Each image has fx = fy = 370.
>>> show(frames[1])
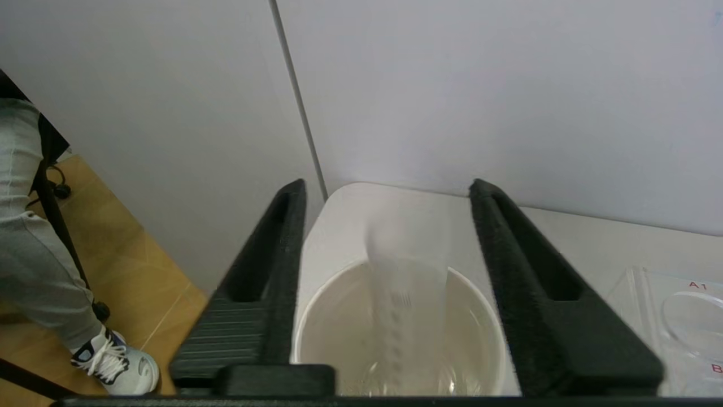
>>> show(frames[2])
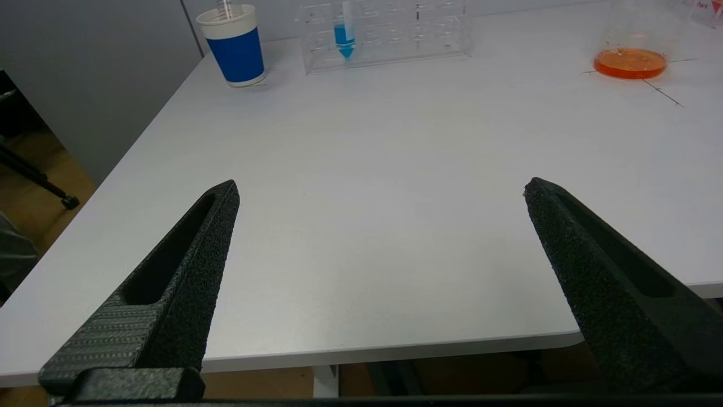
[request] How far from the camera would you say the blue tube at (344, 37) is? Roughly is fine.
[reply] 52 cm
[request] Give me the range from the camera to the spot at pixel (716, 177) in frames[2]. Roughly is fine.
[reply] 28 cm
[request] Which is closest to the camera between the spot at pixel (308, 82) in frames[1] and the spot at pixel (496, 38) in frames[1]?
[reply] the spot at pixel (496, 38) in frames[1]
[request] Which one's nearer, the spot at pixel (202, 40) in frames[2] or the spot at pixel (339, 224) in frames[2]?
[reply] the spot at pixel (339, 224) in frames[2]
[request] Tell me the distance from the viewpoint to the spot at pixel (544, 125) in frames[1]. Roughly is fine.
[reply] 24 cm
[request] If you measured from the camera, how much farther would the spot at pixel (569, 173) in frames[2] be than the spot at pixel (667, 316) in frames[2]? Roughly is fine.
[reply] 24 cm
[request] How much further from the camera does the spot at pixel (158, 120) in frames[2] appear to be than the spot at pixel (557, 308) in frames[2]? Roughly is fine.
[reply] 25 cm
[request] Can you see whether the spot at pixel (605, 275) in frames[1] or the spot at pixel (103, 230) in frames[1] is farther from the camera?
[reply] the spot at pixel (103, 230) in frames[1]
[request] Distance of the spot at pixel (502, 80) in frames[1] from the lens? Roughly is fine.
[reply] 23 cm
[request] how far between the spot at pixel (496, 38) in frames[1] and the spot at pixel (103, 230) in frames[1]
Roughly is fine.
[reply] 168 cm
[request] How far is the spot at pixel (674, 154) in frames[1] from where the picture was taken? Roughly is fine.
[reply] 23 cm
